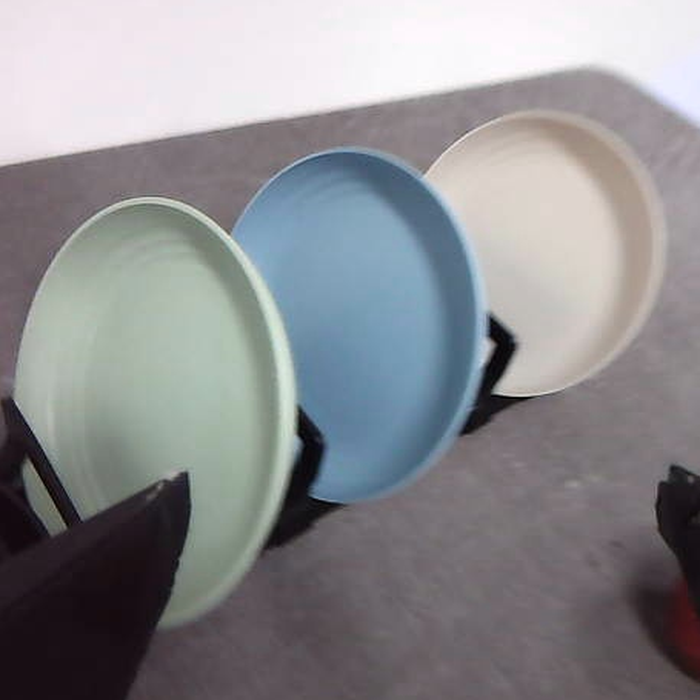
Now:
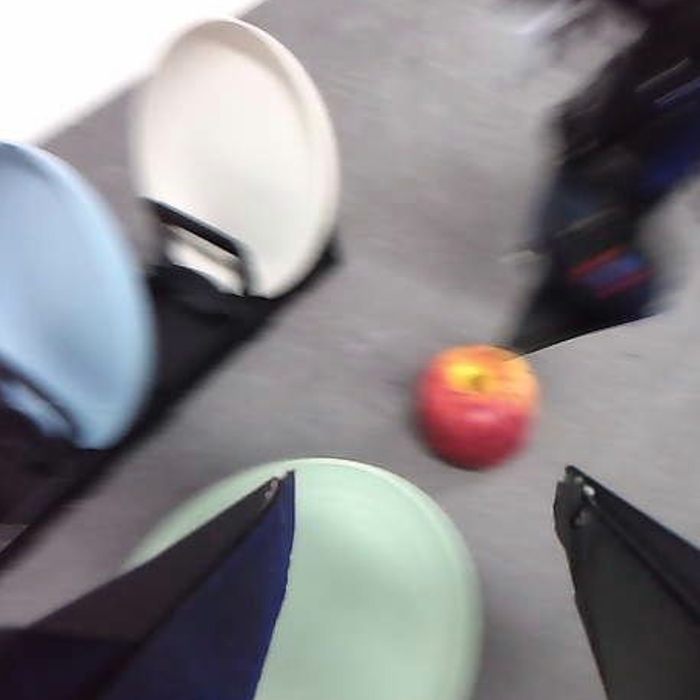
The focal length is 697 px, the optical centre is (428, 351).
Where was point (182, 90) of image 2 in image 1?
[491, 165]
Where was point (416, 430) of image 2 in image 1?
[634, 602]
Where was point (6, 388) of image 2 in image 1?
hidden
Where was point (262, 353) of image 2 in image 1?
[474, 450]
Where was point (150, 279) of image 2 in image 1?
hidden
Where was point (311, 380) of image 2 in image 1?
[525, 501]
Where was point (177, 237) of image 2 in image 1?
hidden
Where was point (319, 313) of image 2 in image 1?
[535, 428]
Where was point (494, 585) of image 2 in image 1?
out of view
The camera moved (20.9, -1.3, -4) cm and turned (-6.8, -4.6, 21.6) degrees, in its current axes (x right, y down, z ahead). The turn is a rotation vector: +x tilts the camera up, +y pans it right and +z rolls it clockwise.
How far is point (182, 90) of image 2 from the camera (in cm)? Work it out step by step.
In image 1: (491, 165)
Lens distortion: small
With the camera's turn undone = (491, 165) rotated by (6.8, 4.6, -21.6) degrees = (458, 52)
Shift in x = 458 - 182 = 276 px
Pixels from centre = 458 - 428 = 30 px
Depth = (focal length · move right - pixels from centre · move ahead) / shift = (697 · 20.9 - 30 · (-4)) / 276 = (14567.3 - (-120)) / 276 = 14687.3 / 276 = 53.2 cm
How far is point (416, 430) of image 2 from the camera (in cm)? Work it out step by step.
In image 1: (634, 602)
Lens distortion: small
With the camera's turn undone = (634, 602) rotated by (6.8, 4.6, -21.6) degrees = (752, 417)
Shift in x = 752 - 416 = 336 px
Pixels from centre = 752 - 428 = 324 px
Depth = (focal length · move right - pixels from centre · move ahead) / shift = (697 · 20.9 - 324 · (-4)) / 336 = (14567.3 - (-1296)) / 336 = 15863.3 / 336 = 47.2 cm
